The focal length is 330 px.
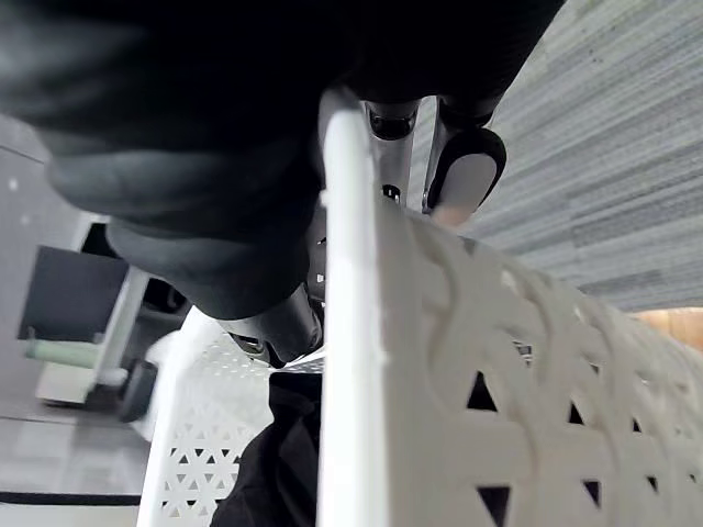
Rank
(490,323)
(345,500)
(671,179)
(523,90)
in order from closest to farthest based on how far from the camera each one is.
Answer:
(345,500) < (490,323) < (671,179) < (523,90)

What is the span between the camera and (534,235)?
28.98 inches

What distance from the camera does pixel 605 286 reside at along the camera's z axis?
1.989ft

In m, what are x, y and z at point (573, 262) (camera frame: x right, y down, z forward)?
(0.462, -0.027, 0.660)

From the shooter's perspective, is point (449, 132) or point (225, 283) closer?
point (225, 283)

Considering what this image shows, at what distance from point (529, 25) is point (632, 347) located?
72 mm

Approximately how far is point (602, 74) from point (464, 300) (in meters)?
0.945

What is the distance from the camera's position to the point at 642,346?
7.5cm

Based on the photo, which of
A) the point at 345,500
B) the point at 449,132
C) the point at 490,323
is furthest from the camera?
the point at 449,132

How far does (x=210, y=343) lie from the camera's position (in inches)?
9.02

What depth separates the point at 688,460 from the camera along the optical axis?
0.060 m

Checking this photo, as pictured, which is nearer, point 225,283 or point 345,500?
point 345,500

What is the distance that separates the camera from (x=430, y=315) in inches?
2.20

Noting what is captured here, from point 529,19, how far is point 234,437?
0.262m

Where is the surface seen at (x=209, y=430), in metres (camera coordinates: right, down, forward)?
(-0.092, 0.107, 0.230)

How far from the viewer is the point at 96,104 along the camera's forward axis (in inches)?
1.62

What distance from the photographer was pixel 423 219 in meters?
0.063

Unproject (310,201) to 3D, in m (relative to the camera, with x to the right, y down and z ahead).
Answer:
(-0.006, -0.013, 0.060)

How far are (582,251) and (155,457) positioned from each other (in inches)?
29.79

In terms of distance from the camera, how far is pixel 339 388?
4.0 centimetres

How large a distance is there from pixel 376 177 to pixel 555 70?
1.014 metres

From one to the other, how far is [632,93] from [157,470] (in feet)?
3.138

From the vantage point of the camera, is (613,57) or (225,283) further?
(613,57)
